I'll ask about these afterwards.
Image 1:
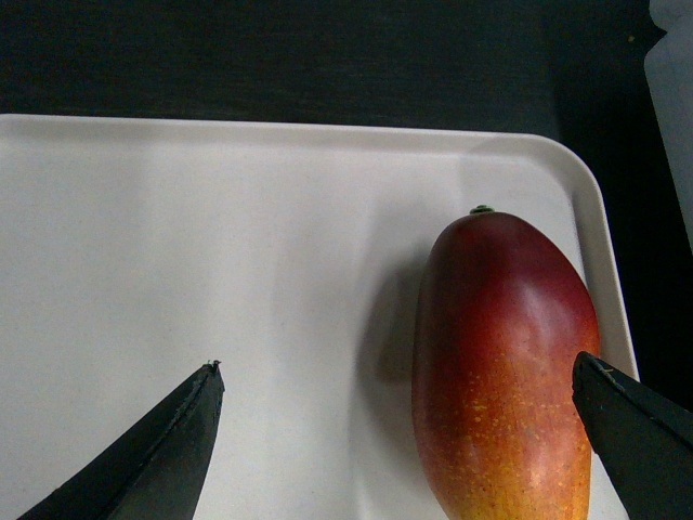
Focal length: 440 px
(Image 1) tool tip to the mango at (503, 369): 4.5 cm
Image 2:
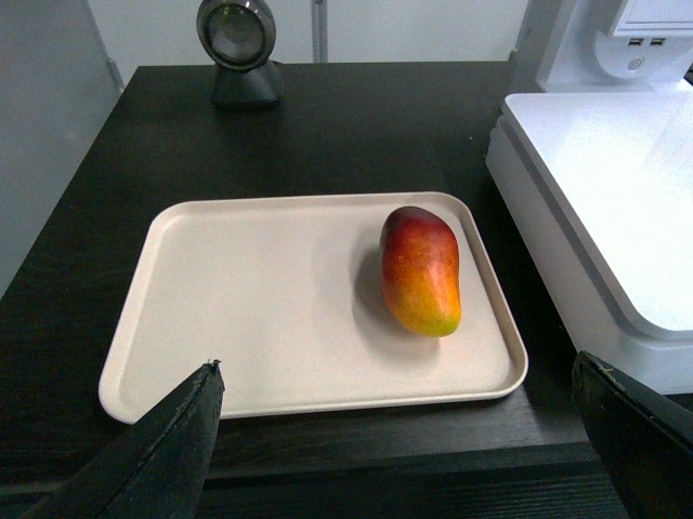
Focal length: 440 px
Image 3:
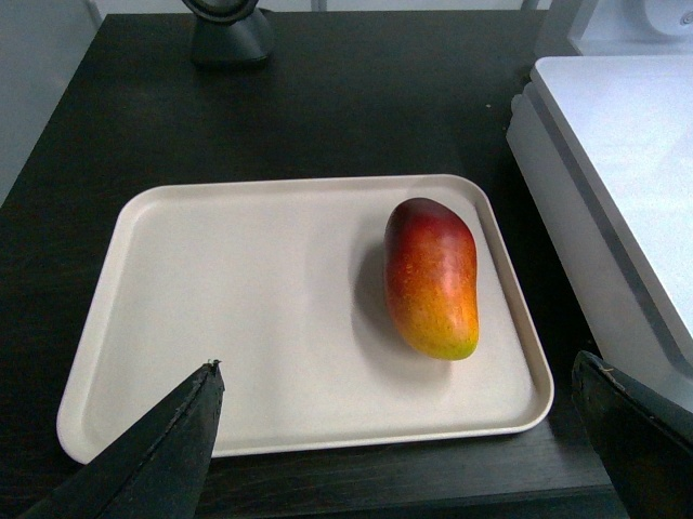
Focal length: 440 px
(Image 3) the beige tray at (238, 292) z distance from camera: 31.9 cm
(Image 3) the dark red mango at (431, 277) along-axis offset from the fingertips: 14.7 cm
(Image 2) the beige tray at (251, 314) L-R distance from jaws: 9.2 cm left
